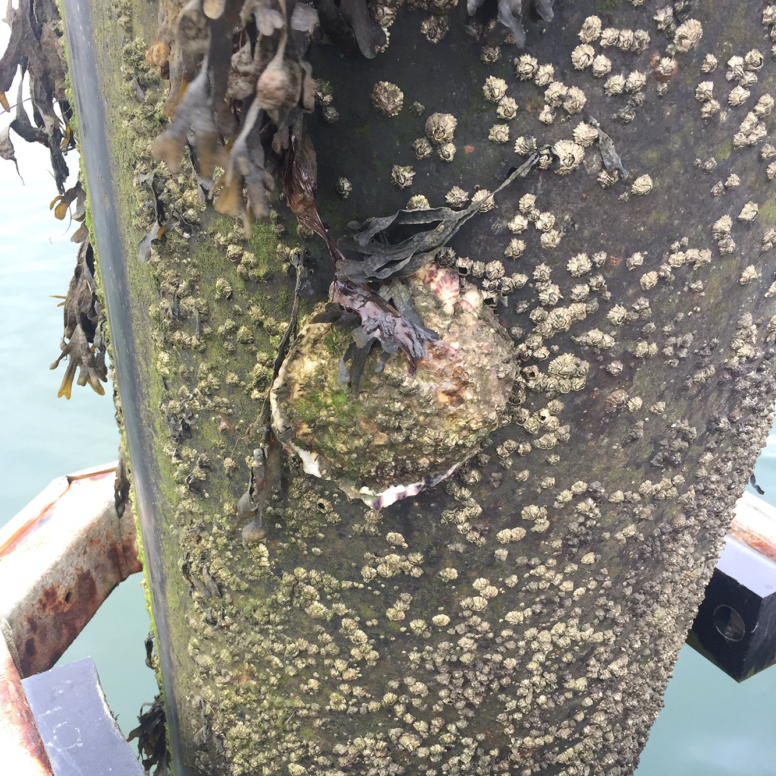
The range from the camera to the dried kelp blade at (416, 244) is 49.4 centimetres.
Measured from the camera, the oyster shell at (398, 398) is 49.8 centimetres away.
From the lens, pixel (484, 282) is about 52.1 centimetres away.
The picture puts pixel (447, 610) at a depth of 60.5 centimetres.
The distance between the lens and pixel (496, 662) is 62.6 centimetres.
The estimated depth of pixel (672, 90) from the camera is 49.0 centimetres.
